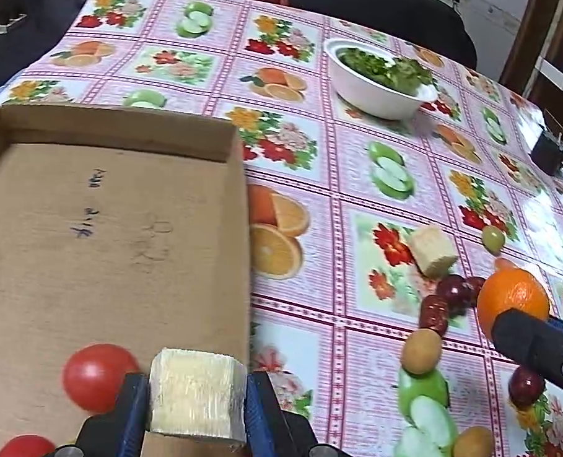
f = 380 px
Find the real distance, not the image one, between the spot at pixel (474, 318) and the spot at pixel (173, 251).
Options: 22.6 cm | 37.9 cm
22.6 cm
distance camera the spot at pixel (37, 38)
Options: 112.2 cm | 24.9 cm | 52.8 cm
112.2 cm
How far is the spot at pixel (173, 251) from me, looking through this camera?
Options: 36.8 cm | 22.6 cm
22.6 cm
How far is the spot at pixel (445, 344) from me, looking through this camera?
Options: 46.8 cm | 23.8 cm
23.8 cm
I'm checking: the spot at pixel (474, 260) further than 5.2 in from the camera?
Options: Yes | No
Yes
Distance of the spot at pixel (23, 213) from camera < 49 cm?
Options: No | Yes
Yes
